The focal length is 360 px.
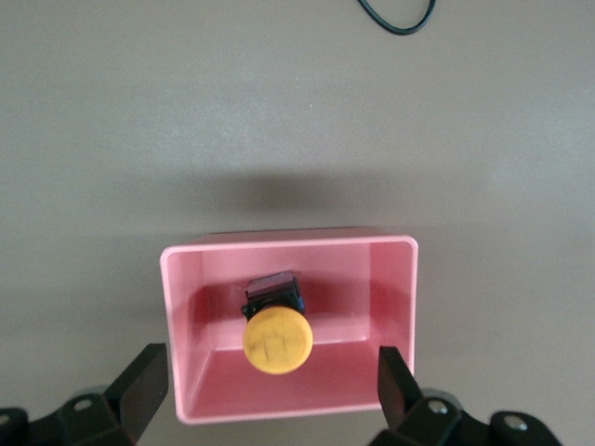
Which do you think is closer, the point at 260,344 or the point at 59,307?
the point at 260,344

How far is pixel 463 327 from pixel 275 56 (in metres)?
0.26

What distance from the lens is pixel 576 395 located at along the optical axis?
0.32 m

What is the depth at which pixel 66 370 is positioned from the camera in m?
0.27

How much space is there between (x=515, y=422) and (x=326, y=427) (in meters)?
0.24

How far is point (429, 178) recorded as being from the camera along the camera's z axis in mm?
275

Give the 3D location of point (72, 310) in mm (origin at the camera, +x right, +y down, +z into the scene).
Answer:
(-170, 65, 266)

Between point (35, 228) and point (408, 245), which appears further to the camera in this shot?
point (35, 228)

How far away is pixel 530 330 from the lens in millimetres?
305

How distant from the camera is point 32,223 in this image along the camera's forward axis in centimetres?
25.4

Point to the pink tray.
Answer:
(287, 246)

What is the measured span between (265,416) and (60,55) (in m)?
0.27

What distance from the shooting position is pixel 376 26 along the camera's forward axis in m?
0.25

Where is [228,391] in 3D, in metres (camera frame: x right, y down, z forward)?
(-0.048, 0.112, 0.240)

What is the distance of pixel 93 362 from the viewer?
0.27m

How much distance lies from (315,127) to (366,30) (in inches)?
3.04

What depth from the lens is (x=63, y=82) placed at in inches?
9.50
